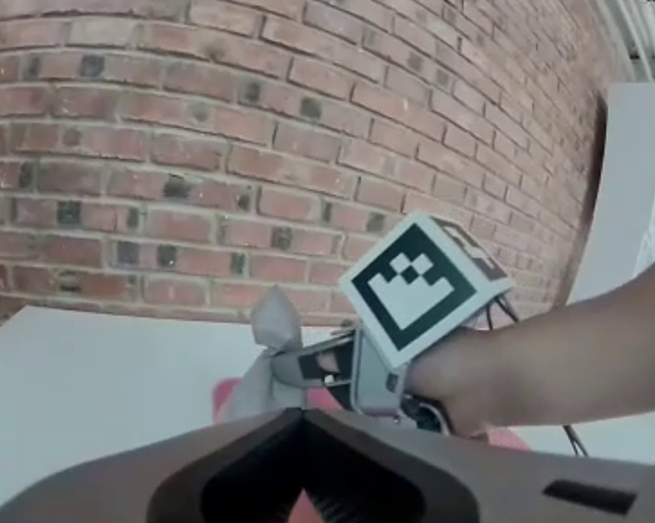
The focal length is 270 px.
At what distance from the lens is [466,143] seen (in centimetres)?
61.2

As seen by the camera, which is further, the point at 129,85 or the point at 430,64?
the point at 430,64

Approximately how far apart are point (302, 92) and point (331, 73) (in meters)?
0.069

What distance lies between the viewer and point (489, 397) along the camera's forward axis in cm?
13.4

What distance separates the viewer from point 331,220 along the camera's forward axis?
20.40 inches

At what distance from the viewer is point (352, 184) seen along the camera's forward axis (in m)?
0.517

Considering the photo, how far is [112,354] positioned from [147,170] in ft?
0.917

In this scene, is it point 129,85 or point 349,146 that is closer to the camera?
point 129,85

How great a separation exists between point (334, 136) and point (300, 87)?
104 millimetres

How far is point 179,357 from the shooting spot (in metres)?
0.334

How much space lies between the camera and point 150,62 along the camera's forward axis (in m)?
0.317

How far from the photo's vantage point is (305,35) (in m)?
0.401

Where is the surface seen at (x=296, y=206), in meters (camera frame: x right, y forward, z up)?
(-0.054, 0.481, 0.099)

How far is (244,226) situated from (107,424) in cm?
34.9

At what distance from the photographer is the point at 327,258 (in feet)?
1.761

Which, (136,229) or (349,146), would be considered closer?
(136,229)

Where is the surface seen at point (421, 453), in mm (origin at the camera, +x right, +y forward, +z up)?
(29, 68, -56)

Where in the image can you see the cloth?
[267, 341]
